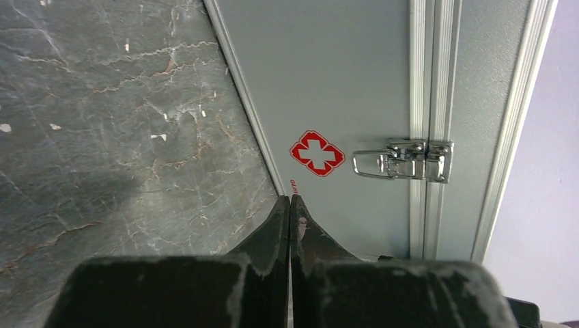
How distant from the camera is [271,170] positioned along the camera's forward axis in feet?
0.784

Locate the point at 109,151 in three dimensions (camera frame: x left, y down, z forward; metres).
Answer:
(0.078, -0.006, 0.124)

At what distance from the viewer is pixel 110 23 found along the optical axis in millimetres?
120

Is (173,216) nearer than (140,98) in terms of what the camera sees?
No

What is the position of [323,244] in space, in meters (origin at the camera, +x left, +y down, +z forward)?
(-0.009, 0.023, 0.086)

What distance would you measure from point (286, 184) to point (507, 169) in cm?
15.1

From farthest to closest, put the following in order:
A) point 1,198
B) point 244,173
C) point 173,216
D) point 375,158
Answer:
1. point 244,173
2. point 375,158
3. point 173,216
4. point 1,198

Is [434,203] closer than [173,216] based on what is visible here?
No

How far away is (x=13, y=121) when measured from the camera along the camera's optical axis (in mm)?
95

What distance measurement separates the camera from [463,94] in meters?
0.142

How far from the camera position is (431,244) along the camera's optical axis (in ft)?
0.728

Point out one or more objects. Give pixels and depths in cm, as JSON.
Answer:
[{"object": "red cross", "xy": [317, 154], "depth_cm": 20.7}, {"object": "fastened latch", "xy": [403, 160], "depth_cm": 17.5}]

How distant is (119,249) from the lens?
0.130 m

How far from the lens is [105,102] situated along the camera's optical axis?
0.121m

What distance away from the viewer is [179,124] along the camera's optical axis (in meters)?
0.156

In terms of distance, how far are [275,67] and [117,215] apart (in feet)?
0.372

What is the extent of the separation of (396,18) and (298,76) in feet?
0.200

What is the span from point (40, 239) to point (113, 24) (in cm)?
8.8
